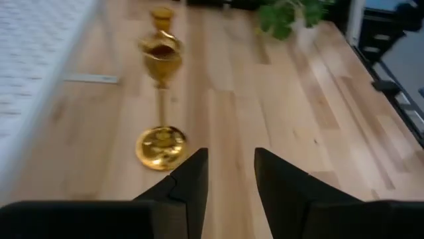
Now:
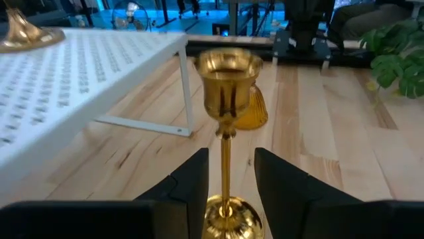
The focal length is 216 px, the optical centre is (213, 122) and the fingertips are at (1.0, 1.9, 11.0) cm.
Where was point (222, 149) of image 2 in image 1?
[158, 97]
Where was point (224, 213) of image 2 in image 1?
[162, 137]
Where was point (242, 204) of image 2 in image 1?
[172, 129]
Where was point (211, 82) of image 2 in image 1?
[151, 60]
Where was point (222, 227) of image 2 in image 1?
[161, 145]
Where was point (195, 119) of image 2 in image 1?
[121, 67]
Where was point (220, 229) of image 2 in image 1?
[160, 146]
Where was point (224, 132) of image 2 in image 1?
[164, 88]
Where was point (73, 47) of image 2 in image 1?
out of view
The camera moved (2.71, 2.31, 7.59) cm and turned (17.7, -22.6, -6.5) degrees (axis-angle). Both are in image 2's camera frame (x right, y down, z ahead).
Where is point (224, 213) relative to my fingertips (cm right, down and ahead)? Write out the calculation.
Same point in image 1: (162, 137)
Lens distortion: small
Corrected for the turn = (162, 137) rotated by (-17.7, 22.6, 6.5) degrees = (243, 206)
Shift in x = 243 - 224 = 19 px
Pixels from centre = 243 - 213 = 30 px
Depth = (focal length * move right - pixels from centre * move ahead) / shift = (216 * 2.71 - 30 * 7.59) / 19 = (585.36 - 227.7) / 19 = 357.66 / 19 = 18.8 cm
Right of the camera = (x - centre x) * depth / focal length = (224 - 213) * 18.8 / 216 = 1.0 cm
Down from the camera = (y - centre y) * depth / focal length = (213 - 122) * 18.8 / 216 = 7.9 cm
Offset = (right, down, depth) - fingertips = (1.0, 7.9, 18.8) - (1.0, 1.9, 11.0) = (0.0, 6.0, 7.8) cm
Would closing now pinch that exact spot? no
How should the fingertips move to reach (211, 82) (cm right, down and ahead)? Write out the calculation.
Same point in image 1: (151, 60)
Lens distortion: small
Corrected for the turn = (151, 60) rotated by (-17.7, 22.6, 6.5) degrees = (242, 128)
Shift in y = 128 - 82 = 46 px
Pixels from centre = 128 - 122 = 6 px
Depth = (focal length * move down - pixels from centre * move ahead) / shift = (216 * 2.31 - 6 * 7.59) / 46 = (498.96 - 45.54) / 46 = 453.42 / 46 = 9.9 cm
Right of the camera = (x - centre x) * depth / focal length = (211 - 213) * 9.9 / 216 = -0.1 cm
Down from the camera = (y - centre y) * depth / focal length = (82 - 122) * 9.9 / 216 = -1.8 cm
Offset = (right, down, depth) - fingertips = (-0.1, -1.8, 9.9) - (1.0, 1.9, 11.0) = (-1.1, -3.7, -1.1) cm
Would closing now pinch that exact spot? no
